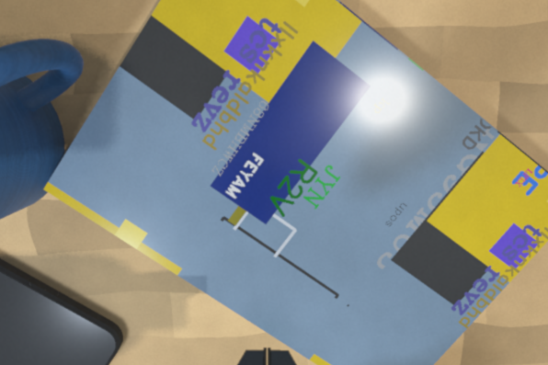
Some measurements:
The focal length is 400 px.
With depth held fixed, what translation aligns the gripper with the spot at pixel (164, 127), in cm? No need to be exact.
5 cm left and 7 cm up
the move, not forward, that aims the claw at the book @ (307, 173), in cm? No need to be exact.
2 cm right and 5 cm up
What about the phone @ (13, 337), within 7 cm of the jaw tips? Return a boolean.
false
